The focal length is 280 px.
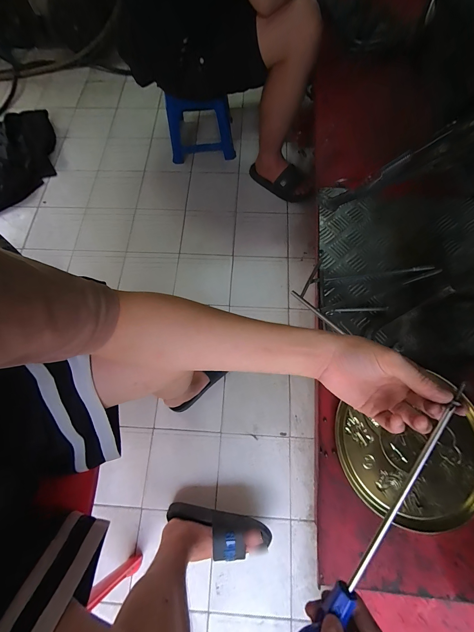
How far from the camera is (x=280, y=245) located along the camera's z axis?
1.049m

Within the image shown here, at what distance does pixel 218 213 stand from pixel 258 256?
0.242 meters

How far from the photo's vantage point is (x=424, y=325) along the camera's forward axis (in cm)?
57.1

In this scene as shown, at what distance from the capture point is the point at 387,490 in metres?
0.464

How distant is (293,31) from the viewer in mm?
697

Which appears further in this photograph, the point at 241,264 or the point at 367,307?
the point at 241,264

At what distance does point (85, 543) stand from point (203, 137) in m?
1.395

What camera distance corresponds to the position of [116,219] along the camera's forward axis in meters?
1.105

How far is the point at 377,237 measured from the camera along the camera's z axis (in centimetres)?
65.2

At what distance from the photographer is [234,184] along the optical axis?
1120 millimetres

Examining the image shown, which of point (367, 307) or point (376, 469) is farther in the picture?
point (367, 307)

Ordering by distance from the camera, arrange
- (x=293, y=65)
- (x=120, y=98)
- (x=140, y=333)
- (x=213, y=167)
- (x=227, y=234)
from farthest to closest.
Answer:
1. (x=120, y=98)
2. (x=213, y=167)
3. (x=227, y=234)
4. (x=293, y=65)
5. (x=140, y=333)

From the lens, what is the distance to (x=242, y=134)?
1.265 meters

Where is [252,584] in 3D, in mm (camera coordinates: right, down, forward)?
(37, 658, 679)

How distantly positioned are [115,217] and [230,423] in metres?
0.899

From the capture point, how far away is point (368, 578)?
0.425 metres

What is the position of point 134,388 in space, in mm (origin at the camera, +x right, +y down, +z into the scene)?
(-134, 95, 363)

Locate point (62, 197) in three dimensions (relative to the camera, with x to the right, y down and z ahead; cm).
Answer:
(-71.7, -48.7, 113.5)

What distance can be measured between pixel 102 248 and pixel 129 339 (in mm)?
887

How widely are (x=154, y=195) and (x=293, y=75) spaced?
0.630 meters

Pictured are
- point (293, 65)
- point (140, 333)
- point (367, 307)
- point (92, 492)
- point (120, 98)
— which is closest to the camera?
point (140, 333)

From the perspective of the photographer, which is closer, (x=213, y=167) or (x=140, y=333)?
(x=140, y=333)

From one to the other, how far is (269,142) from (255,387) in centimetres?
86.8
